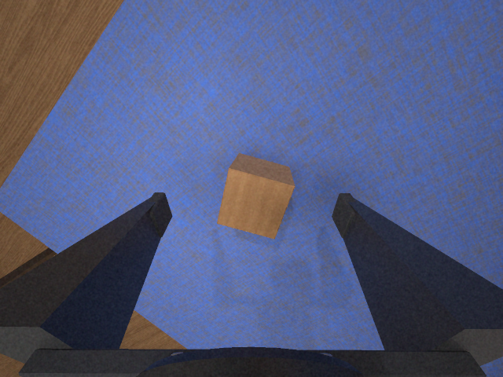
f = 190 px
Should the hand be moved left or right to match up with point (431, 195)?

right

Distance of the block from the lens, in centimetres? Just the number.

13.8

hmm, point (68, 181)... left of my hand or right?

left

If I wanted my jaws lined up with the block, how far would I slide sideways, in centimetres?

0.3 right

